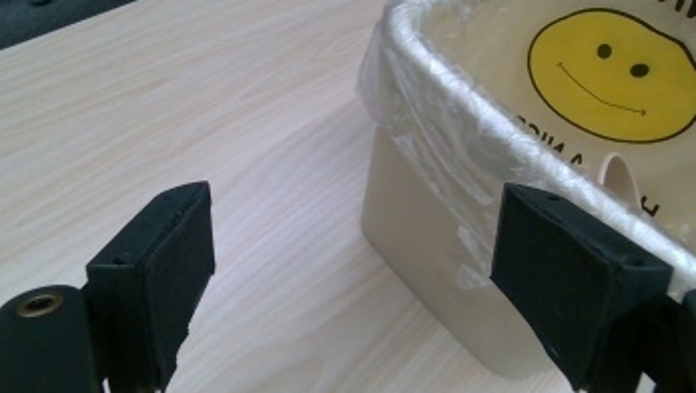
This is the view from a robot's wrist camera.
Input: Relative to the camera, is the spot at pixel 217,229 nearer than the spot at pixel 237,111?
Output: yes
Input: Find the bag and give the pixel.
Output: 456,101
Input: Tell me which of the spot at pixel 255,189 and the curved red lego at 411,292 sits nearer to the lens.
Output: There isn't a curved red lego in this view.
